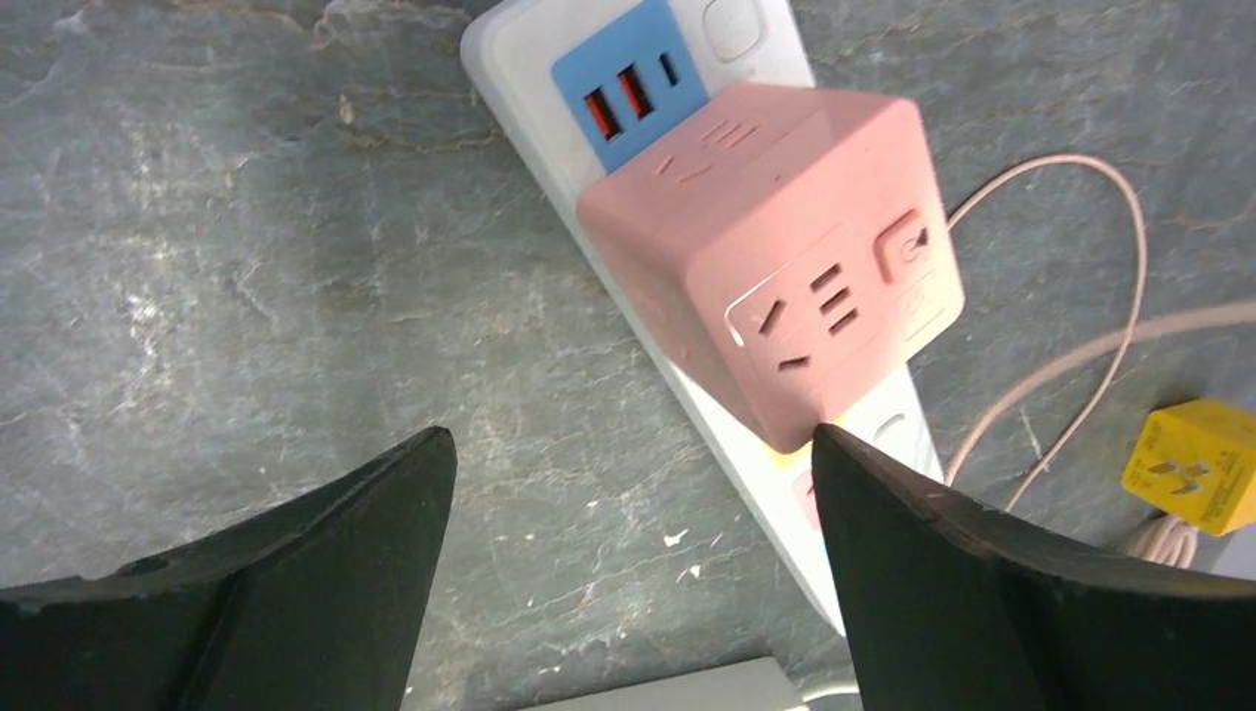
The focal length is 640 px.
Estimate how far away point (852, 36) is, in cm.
21.1
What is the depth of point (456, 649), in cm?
24.6
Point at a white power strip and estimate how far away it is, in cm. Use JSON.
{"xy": [744, 43], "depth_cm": 16.4}
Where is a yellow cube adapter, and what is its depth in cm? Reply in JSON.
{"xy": [1193, 462], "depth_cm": 38.8}
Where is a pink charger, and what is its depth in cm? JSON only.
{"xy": [765, 228], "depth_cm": 11.8}
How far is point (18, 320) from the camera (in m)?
0.150
